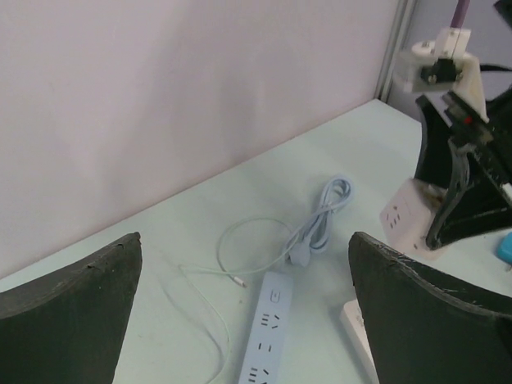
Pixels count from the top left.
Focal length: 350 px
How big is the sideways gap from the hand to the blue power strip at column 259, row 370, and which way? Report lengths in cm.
right: 1.5 centimetres
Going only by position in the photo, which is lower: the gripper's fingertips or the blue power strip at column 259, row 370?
the blue power strip at column 259, row 370
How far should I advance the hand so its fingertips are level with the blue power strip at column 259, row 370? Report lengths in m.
0.030 metres
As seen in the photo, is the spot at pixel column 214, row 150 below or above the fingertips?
above
